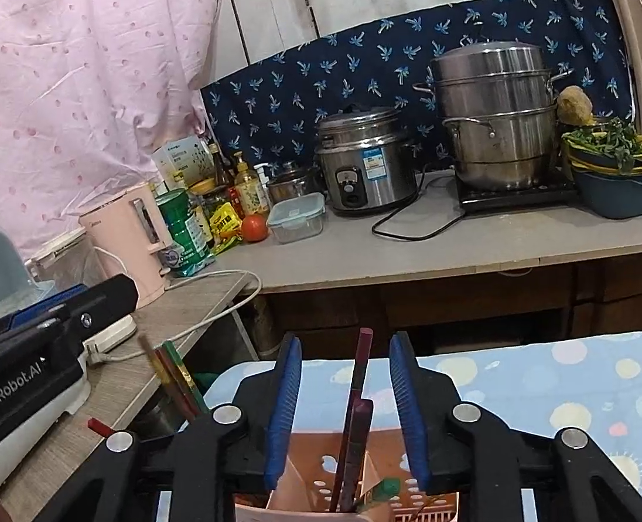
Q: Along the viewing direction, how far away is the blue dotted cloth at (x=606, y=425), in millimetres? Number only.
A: 255
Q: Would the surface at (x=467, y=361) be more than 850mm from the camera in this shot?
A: nope
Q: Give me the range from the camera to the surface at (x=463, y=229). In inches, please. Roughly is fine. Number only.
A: 28
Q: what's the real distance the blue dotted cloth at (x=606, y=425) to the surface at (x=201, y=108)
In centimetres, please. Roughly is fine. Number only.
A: 140
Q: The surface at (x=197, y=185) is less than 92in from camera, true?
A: yep
